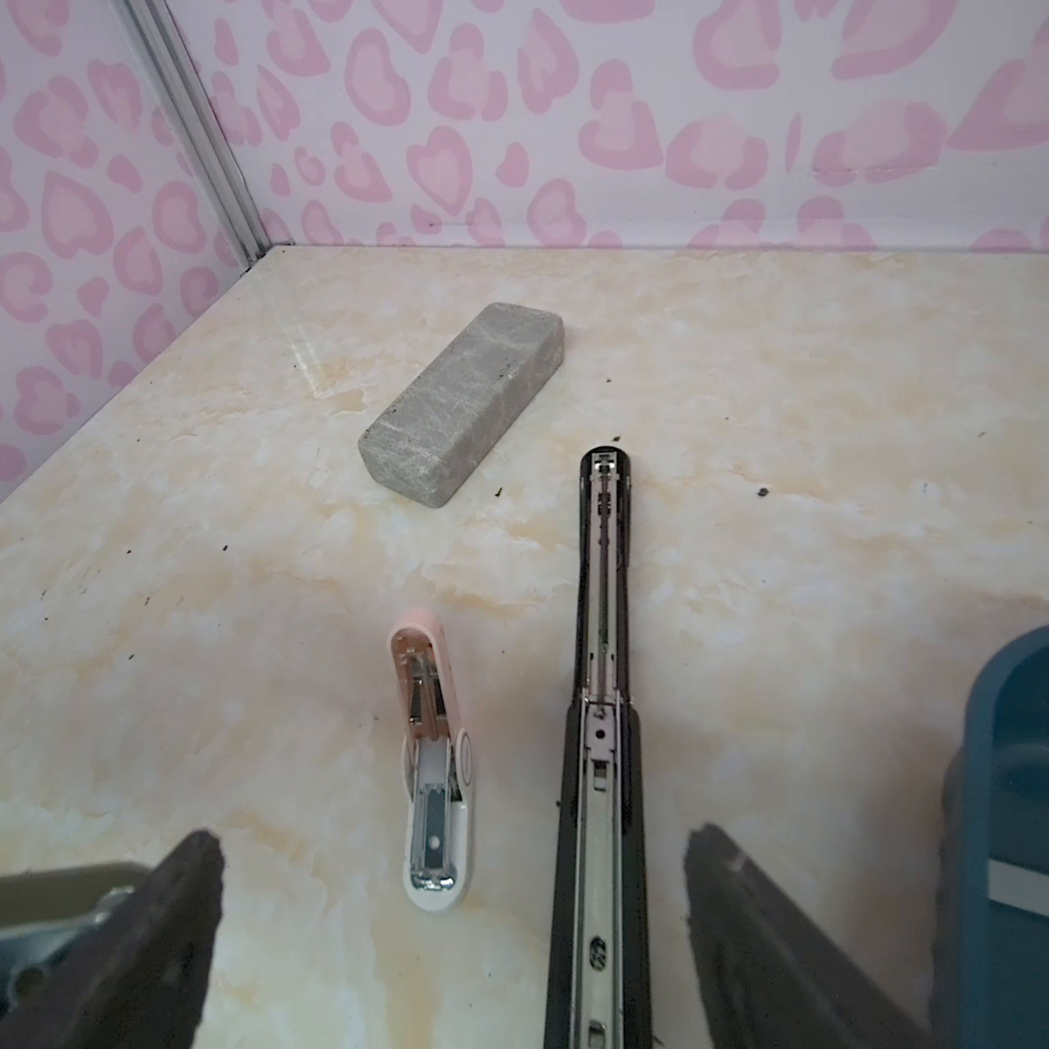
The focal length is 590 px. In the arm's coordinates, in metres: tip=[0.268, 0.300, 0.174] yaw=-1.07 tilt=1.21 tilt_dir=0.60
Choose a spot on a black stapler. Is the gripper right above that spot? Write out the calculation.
Black stapler: at (600, 635)
Going straight down, the gripper lands at: (557, 983)
Error right in the image ≈ 0.037 m
Error up in the image ≈ 0.118 m
Image right, in the arm's axes = (cos(yaw), sin(yaw)) = (cos(-1.07), sin(-1.07)) = (0.480, -0.877)
Image up, in the arm's axes = (-sin(yaw), cos(yaw)) = (0.877, 0.480)
Move = error right · image right + error up · image up = 0.037 · (0.480, -0.877) + 0.118 · (0.877, 0.480) = (0.121, 0.024) m
Target = tip + move = (0.268, 0.300) + (0.121, 0.024) = (0.389, 0.324) m
Length of the move = √(0.121² + 0.024²) = 0.123 m
Lined up (within 0.02 m)? 0.123 ≥ 0.02, so no
